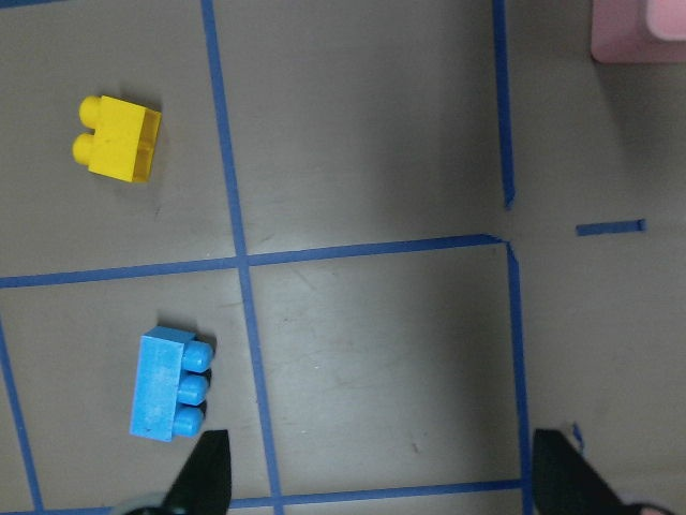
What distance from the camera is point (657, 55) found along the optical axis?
1.222 ft

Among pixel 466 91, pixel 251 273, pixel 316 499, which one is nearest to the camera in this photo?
pixel 466 91

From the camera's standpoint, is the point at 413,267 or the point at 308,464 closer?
the point at 413,267

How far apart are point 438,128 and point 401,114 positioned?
34 millimetres

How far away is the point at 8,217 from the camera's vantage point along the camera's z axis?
1.483 ft

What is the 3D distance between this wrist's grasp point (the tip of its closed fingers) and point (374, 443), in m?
0.337

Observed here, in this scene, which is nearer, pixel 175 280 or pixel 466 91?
pixel 466 91

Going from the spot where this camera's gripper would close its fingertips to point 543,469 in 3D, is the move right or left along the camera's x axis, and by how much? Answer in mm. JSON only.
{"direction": "right", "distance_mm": 42}

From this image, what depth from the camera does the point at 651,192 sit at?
0.431m

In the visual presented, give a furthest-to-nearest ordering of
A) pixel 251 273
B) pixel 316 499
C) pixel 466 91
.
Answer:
pixel 316 499
pixel 251 273
pixel 466 91

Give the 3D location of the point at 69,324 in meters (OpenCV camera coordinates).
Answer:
(-0.260, 0.061, 0.466)

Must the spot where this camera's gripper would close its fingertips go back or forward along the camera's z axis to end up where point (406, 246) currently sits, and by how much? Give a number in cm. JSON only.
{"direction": "forward", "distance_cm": 28.5}

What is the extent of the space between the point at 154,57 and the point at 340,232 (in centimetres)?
21.9

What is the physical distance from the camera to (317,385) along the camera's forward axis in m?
0.468

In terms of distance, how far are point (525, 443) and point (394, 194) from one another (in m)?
0.266

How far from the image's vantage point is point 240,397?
0.473 metres

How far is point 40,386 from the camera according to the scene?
0.477 metres

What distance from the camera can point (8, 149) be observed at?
1.453 feet

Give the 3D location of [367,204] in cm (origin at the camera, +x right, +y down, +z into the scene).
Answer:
(1.9, -4.9, 44.0)

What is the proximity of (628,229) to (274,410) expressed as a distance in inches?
14.21

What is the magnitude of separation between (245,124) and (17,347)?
304 millimetres

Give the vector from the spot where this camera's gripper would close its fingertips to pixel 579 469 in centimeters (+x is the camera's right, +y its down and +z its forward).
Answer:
(4.4, -0.6, -4.0)

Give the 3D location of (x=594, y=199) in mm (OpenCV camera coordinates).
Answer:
(217, -53, 433)

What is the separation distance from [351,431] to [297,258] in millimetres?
174

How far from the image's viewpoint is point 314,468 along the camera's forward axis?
48.1cm

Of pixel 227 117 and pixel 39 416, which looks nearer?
pixel 227 117

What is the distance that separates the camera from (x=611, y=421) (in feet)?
1.522
